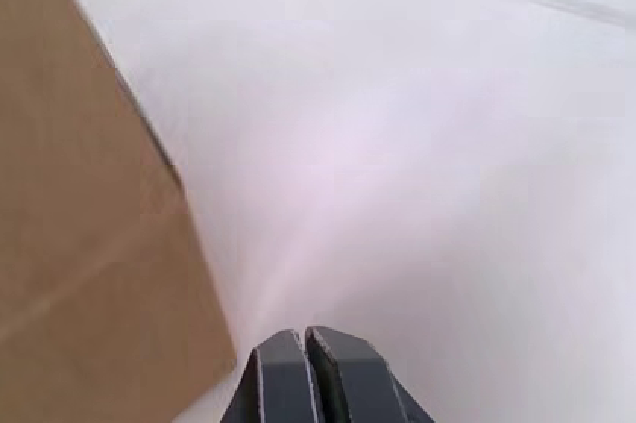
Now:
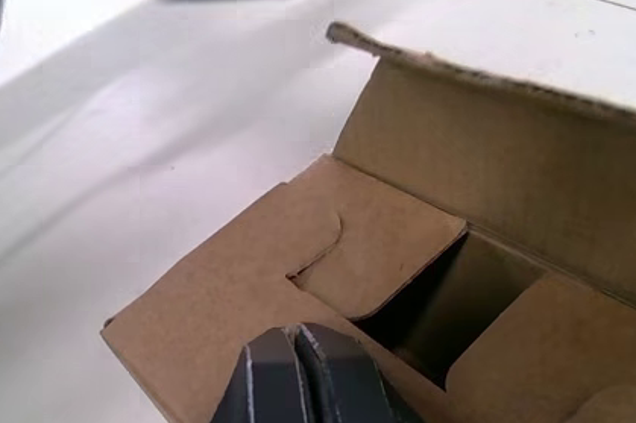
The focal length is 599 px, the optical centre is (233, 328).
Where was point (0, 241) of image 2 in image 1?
out of view
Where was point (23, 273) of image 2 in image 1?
out of view
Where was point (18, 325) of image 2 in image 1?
out of view
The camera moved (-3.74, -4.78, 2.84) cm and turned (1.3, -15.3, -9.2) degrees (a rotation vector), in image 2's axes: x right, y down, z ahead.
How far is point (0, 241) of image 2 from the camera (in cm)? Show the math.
Same point in image 1: out of view, so can't triangulate
Depth ≈ 28.3 cm
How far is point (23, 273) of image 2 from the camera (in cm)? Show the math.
Same point in image 1: out of view, so can't triangulate
Depth ≈ 26.5 cm
